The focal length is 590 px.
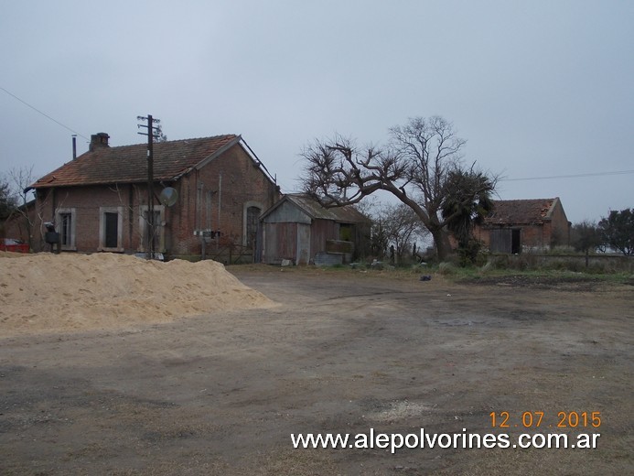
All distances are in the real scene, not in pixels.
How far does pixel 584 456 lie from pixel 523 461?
1.80ft

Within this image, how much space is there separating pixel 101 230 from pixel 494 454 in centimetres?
2954

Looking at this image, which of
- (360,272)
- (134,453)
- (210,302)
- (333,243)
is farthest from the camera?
(333,243)

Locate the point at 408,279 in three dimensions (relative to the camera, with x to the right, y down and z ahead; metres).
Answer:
(3.82, 1.74, 24.59)

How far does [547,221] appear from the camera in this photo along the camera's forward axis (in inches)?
1603

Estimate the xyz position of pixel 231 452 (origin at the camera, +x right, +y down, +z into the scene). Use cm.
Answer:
(-72, 180, 495)

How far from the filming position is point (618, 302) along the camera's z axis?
16656 mm

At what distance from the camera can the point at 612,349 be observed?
9734 mm

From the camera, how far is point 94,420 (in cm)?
575

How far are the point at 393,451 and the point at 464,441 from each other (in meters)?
0.67

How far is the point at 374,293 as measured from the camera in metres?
19.5

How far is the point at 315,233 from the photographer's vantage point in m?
31.5

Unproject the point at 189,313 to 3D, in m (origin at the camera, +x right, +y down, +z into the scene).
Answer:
(-2.86, 1.69, 13.24)

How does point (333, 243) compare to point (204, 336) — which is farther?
point (333, 243)

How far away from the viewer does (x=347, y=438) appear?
17.3 ft

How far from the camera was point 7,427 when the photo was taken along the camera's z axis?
5.47m

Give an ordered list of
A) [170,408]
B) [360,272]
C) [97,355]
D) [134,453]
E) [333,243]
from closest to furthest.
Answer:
[134,453] → [170,408] → [97,355] → [360,272] → [333,243]

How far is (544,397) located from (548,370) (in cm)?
161

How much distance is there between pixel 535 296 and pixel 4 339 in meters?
14.8

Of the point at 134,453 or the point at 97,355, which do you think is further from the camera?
the point at 97,355

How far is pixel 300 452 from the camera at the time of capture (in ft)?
16.3

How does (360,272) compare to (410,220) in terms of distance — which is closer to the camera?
(360,272)

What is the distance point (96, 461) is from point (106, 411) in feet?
4.56
